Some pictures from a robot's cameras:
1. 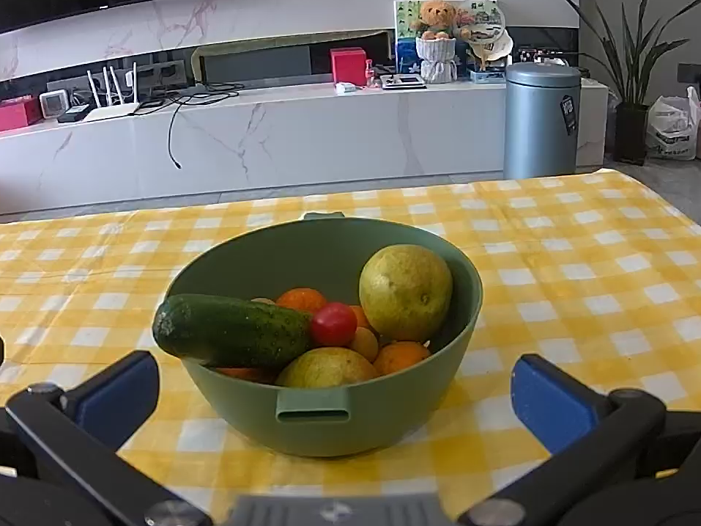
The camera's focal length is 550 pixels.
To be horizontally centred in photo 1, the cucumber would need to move right.
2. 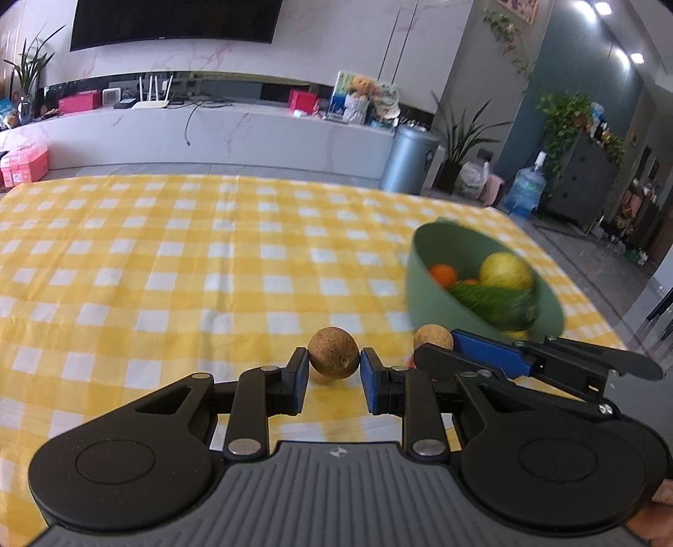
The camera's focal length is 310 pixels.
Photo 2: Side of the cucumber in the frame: right.
